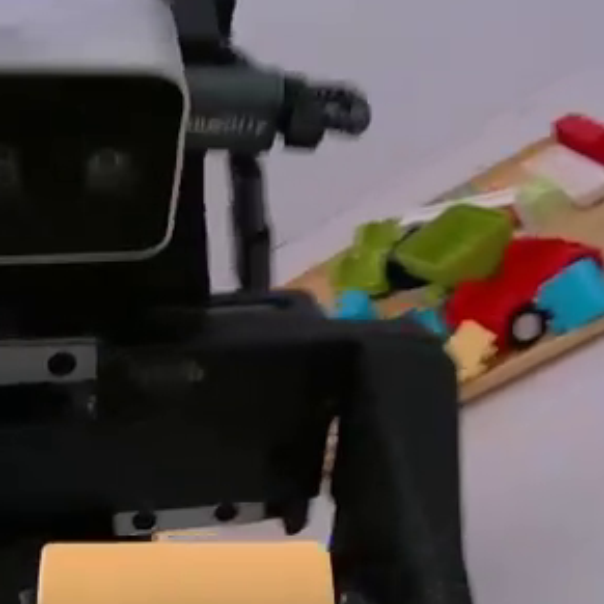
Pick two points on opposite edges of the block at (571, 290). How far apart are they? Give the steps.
True span ≈ 3.4 cm
Edges: (562, 272), (589, 323)
Apparent span = √((589 − 562)² + (323 − 272)²) = 58 px
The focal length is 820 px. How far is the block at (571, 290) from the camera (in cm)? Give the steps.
Depth = focal length × true span ÷ apparent span = 820 × 3.4 ÷ 58 = 48.1 cm
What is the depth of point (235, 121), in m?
0.14
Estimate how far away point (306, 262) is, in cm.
79.6
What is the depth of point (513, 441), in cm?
45.6
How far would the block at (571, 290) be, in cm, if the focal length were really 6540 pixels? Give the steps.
Depth = focal length × true span ÷ apparent span = 6540 × 3.4 ÷ 58 = 383.4 cm
